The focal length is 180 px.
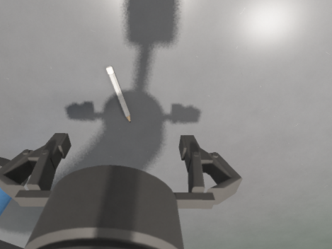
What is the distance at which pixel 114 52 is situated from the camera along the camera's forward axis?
0.208 meters

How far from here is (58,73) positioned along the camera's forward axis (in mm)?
216

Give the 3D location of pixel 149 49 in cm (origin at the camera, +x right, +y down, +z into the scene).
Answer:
(-2.1, -9.2, 21.0)

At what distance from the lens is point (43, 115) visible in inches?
9.98

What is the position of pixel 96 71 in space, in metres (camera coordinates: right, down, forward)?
(-0.092, -0.070, 0.220)

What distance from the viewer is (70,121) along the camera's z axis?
26.4 cm

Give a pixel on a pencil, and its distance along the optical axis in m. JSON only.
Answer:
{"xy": [118, 92], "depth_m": 0.233}

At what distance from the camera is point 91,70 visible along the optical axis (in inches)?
8.60

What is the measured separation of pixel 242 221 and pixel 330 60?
0.394 metres

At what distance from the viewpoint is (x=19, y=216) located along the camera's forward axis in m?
0.426

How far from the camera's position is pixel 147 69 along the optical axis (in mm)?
225

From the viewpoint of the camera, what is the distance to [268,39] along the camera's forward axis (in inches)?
8.55

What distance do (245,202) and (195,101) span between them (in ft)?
0.966
